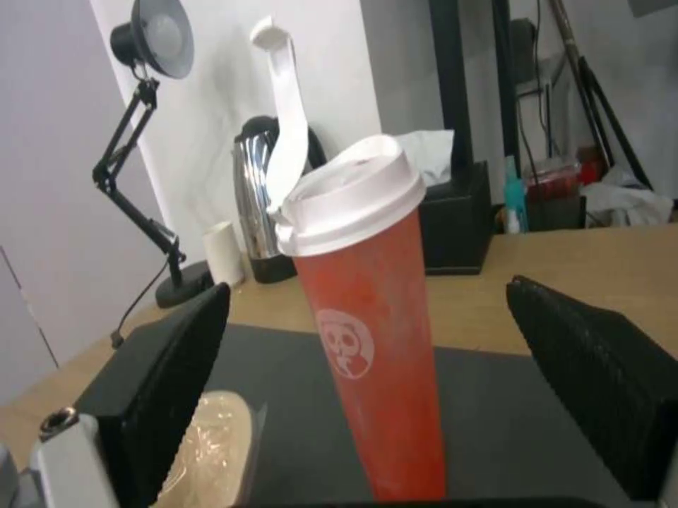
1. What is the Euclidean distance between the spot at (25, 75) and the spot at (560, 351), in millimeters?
I'd say 1283 mm.
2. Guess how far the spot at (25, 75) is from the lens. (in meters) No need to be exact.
Maybe 0.91 m.
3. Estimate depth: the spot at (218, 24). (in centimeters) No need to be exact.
Depth: 76 cm.
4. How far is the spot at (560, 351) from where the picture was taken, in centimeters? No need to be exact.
Its depth is about 10 cm.
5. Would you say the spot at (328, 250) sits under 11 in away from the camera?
yes
